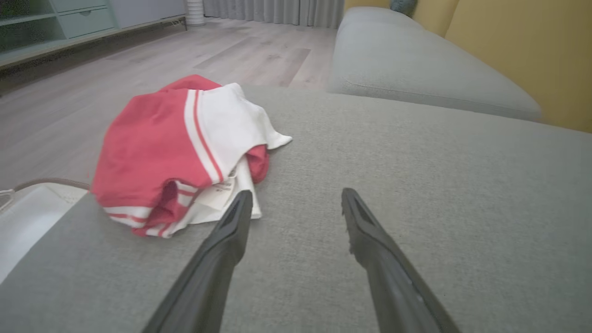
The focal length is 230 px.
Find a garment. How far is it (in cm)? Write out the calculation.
Position in the image: (186, 128)
Edges: (97, 200), (254, 104)
Size in pixels = √((254 - 97)² + (200 - 104)²) = 184 px
True size ≈ 17.7 cm
Depth = focal length × true size / size in pixels = 230 × 17.7 / 184 = 22.1 cm
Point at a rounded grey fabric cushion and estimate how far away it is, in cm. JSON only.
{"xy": [397, 63], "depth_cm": 62.8}
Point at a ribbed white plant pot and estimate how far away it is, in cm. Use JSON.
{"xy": [196, 20], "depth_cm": 277.4}
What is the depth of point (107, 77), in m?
1.38
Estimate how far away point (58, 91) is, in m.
1.20
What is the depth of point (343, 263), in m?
0.17
